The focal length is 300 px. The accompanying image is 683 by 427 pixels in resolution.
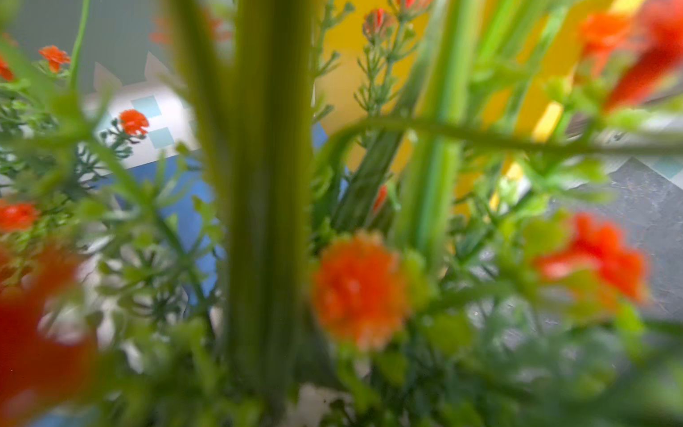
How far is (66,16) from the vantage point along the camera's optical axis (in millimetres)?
285

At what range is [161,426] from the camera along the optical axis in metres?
0.07

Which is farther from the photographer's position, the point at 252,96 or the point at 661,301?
the point at 661,301

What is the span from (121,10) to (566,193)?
0.44 metres

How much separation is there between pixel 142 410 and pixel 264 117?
4.9 cm

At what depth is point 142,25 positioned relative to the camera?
0.33m

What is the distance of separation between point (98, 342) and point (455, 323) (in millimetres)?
62

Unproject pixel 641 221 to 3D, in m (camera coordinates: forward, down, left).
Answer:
(0.445, 0.009, -0.412)

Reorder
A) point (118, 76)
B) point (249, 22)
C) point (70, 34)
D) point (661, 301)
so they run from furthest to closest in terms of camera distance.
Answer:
1. point (661, 301)
2. point (118, 76)
3. point (70, 34)
4. point (249, 22)

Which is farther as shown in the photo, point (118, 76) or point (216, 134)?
point (118, 76)

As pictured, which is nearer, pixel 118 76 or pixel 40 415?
pixel 40 415

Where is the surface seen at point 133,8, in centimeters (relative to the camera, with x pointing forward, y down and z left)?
(31.4, -22.1, 24.0)

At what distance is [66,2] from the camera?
0.28 m

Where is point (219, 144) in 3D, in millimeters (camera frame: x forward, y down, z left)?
(38, -9, 16)

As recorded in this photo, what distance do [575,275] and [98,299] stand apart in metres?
0.09

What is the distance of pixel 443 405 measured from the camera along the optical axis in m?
0.07

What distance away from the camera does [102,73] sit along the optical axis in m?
0.34

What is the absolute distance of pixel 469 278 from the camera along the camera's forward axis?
0.07m

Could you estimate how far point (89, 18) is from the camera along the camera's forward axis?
30.0cm

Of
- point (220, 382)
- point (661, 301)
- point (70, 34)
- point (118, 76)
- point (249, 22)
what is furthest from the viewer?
point (661, 301)

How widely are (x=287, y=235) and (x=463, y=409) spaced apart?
2.31 inches

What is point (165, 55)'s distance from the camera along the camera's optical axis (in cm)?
36.0
